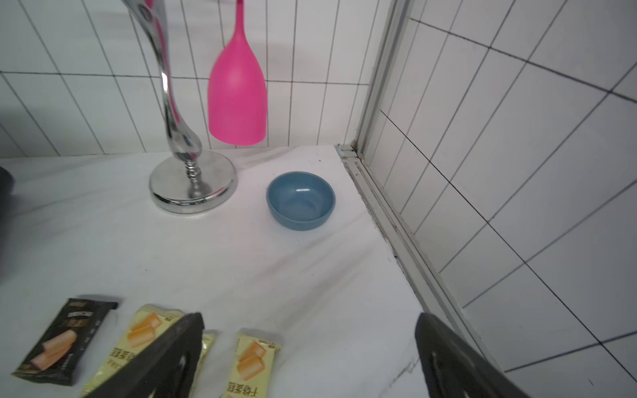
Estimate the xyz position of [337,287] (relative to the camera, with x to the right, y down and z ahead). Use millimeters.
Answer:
(37, 120, 327)

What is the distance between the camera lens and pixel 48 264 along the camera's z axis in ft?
1.003

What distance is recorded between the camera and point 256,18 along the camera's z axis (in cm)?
40.2

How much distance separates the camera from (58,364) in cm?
23.3

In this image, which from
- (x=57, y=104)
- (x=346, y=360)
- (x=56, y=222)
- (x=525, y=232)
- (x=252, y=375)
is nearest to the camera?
(x=252, y=375)

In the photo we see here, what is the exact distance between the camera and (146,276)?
12.14 inches

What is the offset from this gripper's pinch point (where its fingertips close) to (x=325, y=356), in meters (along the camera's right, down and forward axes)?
(0.015, 0.123, 0.170)

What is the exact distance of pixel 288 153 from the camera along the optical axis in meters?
0.563

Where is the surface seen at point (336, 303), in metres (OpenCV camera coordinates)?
(0.034, 0.135, 0.311)

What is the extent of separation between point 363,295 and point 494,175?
0.855 feet

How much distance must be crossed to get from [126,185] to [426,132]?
589 mm

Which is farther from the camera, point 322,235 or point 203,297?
point 322,235

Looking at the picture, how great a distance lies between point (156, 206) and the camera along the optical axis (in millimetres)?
397

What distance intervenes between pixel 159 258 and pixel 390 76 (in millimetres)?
566

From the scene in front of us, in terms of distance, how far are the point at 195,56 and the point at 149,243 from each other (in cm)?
32.5

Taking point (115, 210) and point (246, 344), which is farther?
point (115, 210)

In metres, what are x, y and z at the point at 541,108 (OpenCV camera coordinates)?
(0.291, -0.108, 0.282)

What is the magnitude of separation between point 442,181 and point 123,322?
0.524 m

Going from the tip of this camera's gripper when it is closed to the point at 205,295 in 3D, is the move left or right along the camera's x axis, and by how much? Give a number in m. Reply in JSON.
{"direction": "left", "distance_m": 0.144}

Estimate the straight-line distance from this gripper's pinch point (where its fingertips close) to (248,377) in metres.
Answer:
0.195

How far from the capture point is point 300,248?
36.9 centimetres

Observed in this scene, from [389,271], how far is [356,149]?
35.4 centimetres

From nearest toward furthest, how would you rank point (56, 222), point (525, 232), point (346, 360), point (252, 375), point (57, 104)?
point (252, 375) → point (346, 360) → point (525, 232) → point (56, 222) → point (57, 104)

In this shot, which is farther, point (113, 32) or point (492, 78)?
point (113, 32)

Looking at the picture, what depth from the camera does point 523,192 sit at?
30.6cm

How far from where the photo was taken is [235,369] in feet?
0.772

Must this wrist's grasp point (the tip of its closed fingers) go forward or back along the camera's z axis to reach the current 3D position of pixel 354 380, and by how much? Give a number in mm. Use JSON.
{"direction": "forward", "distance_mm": 156}
